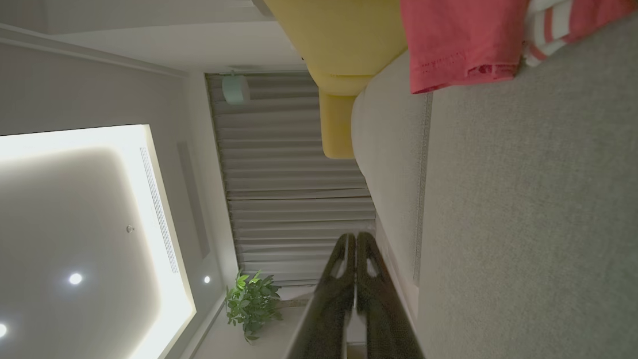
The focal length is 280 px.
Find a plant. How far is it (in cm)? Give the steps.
Location: (252, 298)
Edge pixels: (225, 309), (276, 304)
Apparent size = √((276 - 225)² + (309 - 304)²) = 51 px
Real size ≈ 59.5 cm
Depth = focal length · real size / apparent size = 280 · 59.5 / 51 = 326.7 cm
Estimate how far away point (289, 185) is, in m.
3.759
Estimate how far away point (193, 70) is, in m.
3.096
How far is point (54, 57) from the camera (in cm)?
173.1
